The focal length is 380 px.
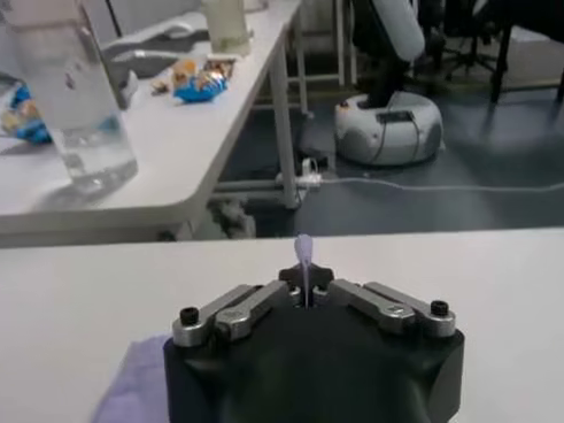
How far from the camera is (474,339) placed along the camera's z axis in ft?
0.687

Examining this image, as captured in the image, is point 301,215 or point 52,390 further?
point 301,215

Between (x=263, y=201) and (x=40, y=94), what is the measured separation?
1.521 meters

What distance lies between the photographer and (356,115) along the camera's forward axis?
1.937 metres

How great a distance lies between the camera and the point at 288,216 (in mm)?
1757

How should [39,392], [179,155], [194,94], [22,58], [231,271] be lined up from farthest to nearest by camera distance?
[194,94], [179,155], [22,58], [231,271], [39,392]

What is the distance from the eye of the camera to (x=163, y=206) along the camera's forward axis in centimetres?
38.0

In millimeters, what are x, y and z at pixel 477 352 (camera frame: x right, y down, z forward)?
(110, 79, 203)

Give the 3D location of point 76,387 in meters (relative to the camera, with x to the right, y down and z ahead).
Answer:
(-0.115, 0.099, 0.223)

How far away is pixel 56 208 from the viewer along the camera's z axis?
39.7 cm

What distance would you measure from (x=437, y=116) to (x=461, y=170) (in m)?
0.307

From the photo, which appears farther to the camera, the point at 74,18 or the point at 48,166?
the point at 48,166

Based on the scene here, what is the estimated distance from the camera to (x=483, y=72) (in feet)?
10.388

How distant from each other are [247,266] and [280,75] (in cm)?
119.6

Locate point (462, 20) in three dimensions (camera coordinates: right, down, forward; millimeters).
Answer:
(1433, -1518, 2902)

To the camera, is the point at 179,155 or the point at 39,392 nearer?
the point at 39,392

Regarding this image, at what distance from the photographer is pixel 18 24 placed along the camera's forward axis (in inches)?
13.23

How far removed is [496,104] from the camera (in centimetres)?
258.9

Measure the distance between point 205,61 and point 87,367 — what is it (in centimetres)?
75.8

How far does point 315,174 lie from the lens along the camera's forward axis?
1.961m

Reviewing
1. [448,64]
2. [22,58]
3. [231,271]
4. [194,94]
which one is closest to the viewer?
[231,271]

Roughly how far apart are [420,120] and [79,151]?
5.769 ft

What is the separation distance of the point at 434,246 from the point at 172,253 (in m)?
0.205
